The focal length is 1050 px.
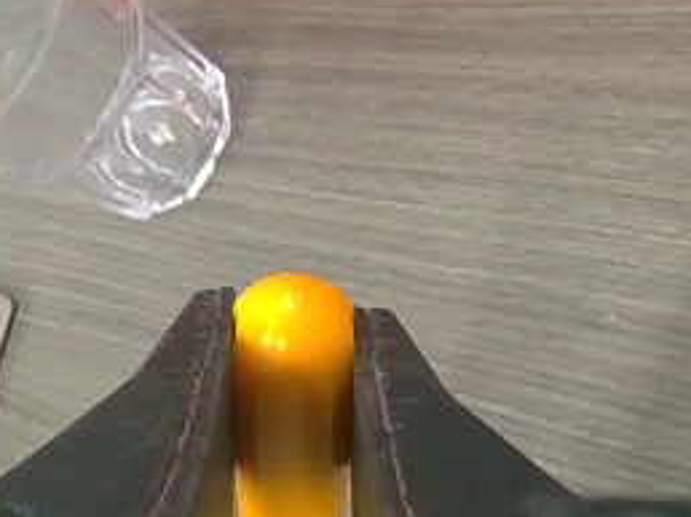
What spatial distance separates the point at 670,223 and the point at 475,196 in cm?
5.9

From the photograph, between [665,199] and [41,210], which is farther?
[41,210]

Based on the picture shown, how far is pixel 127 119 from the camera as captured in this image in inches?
13.28

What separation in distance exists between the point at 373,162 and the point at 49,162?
0.10 meters

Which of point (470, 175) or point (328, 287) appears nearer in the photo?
point (328, 287)

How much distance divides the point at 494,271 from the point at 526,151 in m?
0.04

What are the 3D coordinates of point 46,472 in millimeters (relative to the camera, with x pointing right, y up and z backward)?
(-24, -17, -86)

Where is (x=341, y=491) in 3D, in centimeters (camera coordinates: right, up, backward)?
(-0.1, -3.0, -13.8)

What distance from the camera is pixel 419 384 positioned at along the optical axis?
0.364 ft

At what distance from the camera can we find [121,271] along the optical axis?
0.38 meters

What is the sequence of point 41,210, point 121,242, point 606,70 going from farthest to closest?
point 41,210 → point 121,242 → point 606,70

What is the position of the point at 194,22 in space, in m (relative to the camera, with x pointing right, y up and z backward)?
(-0.059, 0.092, -0.405)

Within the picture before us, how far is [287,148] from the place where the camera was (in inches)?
14.00

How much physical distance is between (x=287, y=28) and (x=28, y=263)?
143 mm

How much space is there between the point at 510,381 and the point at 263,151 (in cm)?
12.8

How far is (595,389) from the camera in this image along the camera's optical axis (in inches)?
10.57

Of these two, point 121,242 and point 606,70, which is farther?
point 121,242

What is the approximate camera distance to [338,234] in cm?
33.1

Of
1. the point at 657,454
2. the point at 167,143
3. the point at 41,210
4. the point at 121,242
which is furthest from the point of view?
the point at 41,210

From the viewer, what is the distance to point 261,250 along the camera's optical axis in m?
0.35

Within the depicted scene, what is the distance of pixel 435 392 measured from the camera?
109 millimetres

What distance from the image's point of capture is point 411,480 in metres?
0.09

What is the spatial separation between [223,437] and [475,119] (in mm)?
223
